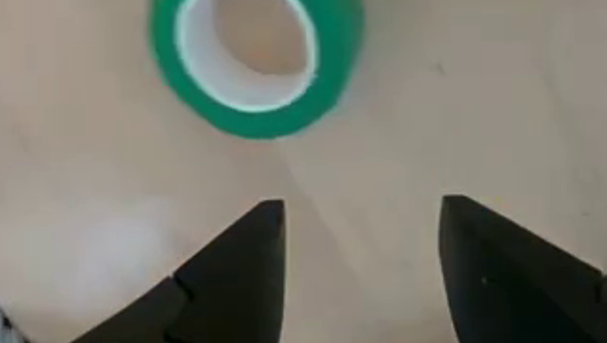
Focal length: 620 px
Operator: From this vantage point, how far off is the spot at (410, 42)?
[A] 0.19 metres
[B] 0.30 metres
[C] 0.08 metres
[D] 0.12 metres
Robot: [A]
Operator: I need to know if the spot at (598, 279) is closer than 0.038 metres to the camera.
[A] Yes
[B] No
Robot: [B]
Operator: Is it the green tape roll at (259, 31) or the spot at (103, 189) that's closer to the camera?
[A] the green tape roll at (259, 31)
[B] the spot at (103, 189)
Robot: [A]
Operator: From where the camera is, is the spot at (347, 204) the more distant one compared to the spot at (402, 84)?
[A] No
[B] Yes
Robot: [B]
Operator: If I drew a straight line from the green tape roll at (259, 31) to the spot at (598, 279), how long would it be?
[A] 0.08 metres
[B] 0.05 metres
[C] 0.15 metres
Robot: [C]
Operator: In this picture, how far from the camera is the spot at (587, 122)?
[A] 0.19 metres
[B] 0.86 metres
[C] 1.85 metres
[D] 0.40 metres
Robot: [A]
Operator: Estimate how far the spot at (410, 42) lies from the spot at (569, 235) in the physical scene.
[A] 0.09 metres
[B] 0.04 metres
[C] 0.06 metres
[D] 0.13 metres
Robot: [A]
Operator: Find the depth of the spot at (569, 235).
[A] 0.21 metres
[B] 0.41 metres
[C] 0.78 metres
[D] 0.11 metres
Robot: [A]
